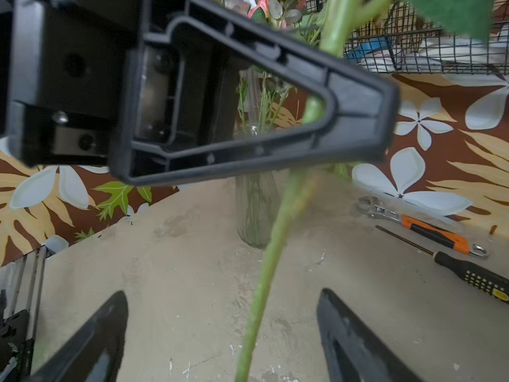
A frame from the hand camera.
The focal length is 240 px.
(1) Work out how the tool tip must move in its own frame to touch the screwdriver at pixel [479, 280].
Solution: right: 35.2 cm, down: 19.2 cm, forward: 17.1 cm
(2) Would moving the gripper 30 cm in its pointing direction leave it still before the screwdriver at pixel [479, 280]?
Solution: no
